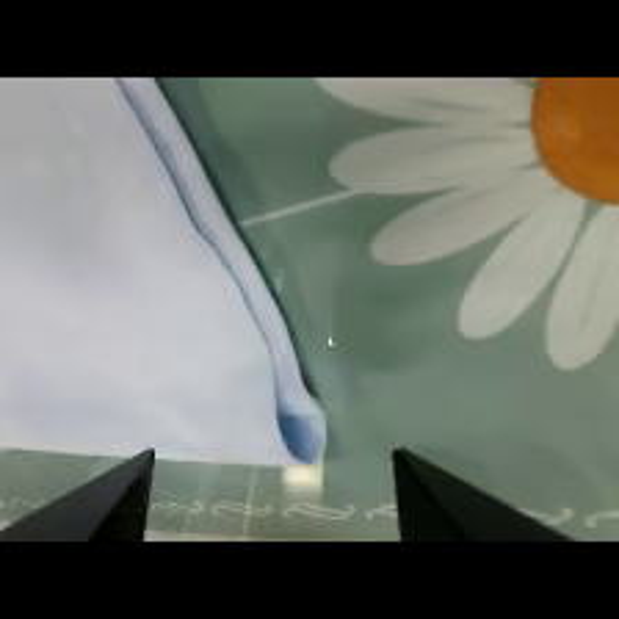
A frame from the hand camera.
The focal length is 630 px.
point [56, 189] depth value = 185 mm
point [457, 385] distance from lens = 185 mm
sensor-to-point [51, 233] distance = 198 mm
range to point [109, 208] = 184 mm
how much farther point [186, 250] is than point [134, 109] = 26 mm
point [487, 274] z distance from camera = 155 mm
